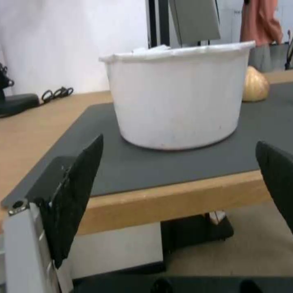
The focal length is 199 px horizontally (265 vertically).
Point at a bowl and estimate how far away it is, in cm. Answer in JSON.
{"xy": [176, 98], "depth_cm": 24.1}
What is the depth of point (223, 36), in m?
2.832
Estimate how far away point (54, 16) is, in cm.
72.6
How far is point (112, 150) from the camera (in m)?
0.290
